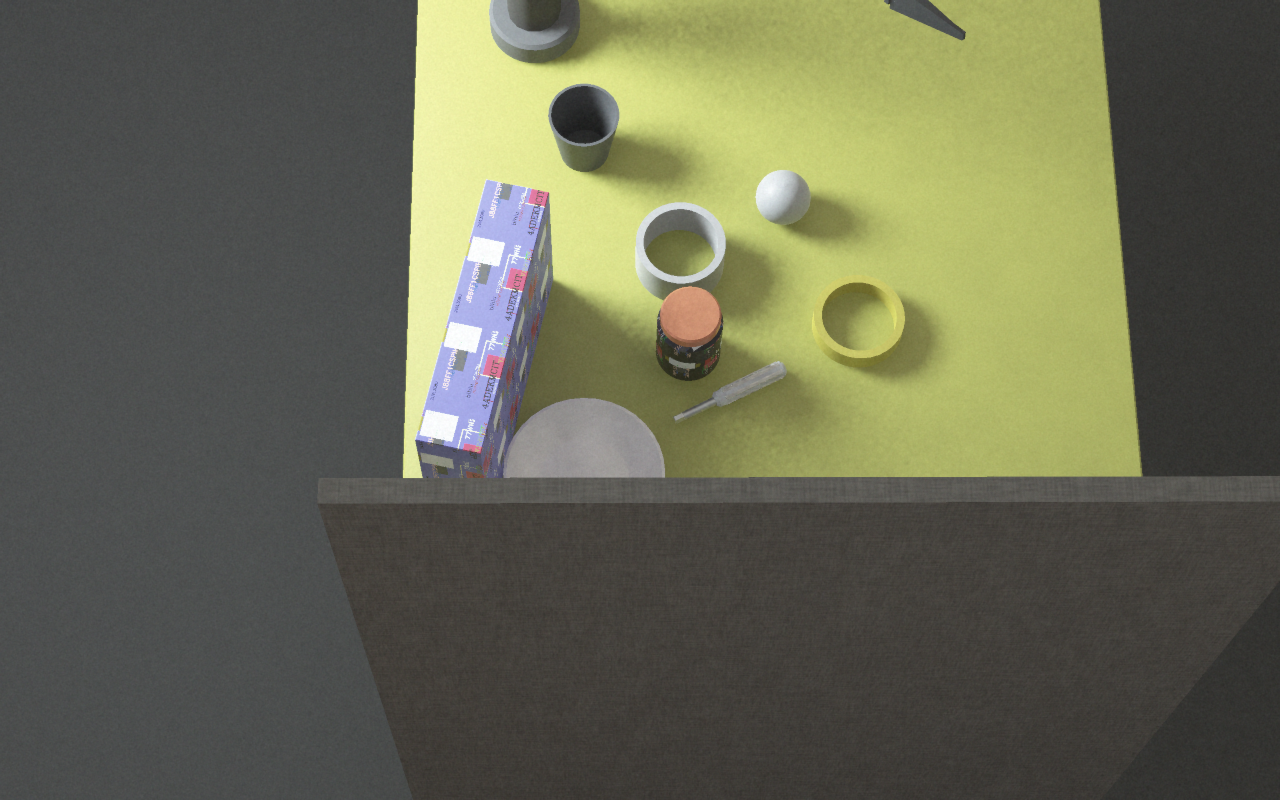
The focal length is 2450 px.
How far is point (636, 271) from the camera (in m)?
2.52
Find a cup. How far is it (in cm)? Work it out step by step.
Position in the image: (584, 125)
Edge pixels: (583, 84), (583, 171)
Apparent size = 171 − 84 = 87 px
True size ≈ 9.0 cm
Depth = focal length × true size ÷ apparent size = 2450 × 9.0 ÷ 87 = 253.4 cm
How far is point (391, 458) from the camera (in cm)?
344.5
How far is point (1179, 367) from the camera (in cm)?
351.3
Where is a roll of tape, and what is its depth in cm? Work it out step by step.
Position in the image: (686, 222)
Edge pixels: (636, 251), (724, 251)
Apparent size = 724 − 636 = 88 px
True size ≈ 9.1 cm
Depth = focal length × true size ÷ apparent size = 2450 × 9.1 ÷ 88 = 253.4 cm
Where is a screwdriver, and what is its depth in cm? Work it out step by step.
Position in the image: (737, 389)
Edge pixels: (674, 420), (784, 367)
Apparent size = √((784 − 674)² + (420 − 367)²) = 122 px
True size ≈ 12.4 cm
Depth = focal length × true size ÷ apparent size = 2450 × 12.4 ÷ 122 = 249.0 cm
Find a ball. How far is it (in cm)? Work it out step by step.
Position in the image: (783, 197)
Edge pixels: (756, 197), (810, 197)
Apparent size = 810 − 756 = 54 px
True size ≈ 5.5 cm
Depth = focal length × true size ÷ apparent size = 2450 × 5.5 ÷ 54 = 249.5 cm
